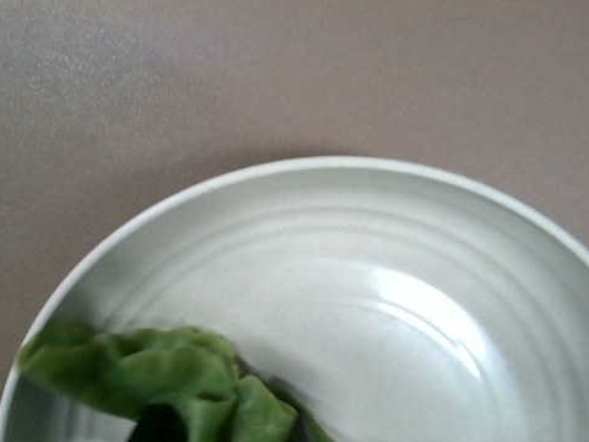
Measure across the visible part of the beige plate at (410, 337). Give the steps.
True size ~ 8.8 cm
Edges: (337, 437), (454, 176)
Size in the image = sqrt((454 - 337)**2 + (437 - 176)**2) = 286 px
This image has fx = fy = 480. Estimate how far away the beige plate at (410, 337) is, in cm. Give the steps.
Depth = focal length * true size / size in the image = 480 * 8.8 / 286 = 14.8 cm
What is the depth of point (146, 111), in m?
0.144
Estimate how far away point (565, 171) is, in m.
0.144
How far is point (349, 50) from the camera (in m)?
0.140
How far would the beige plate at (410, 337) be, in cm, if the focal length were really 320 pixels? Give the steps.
Depth = focal length * true size / size in the image = 320 * 8.8 / 286 = 9.8 cm
